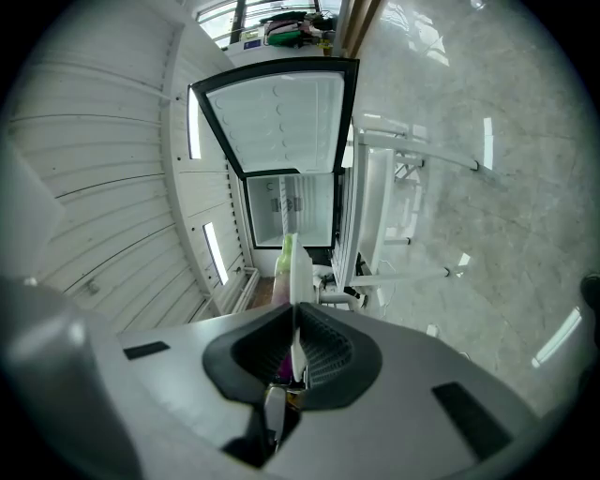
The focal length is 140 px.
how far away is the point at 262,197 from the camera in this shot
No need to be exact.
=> Approximately 0.84 m
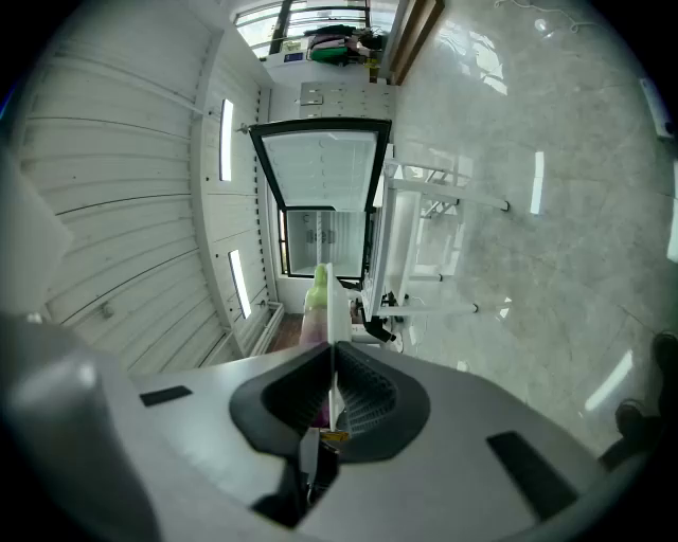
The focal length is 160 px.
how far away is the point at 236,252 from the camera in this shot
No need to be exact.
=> Approximately 2.25 m
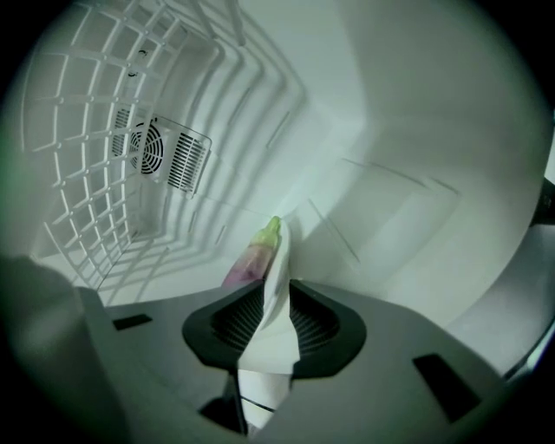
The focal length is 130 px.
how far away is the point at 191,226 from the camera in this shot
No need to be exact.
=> Approximately 0.23 m
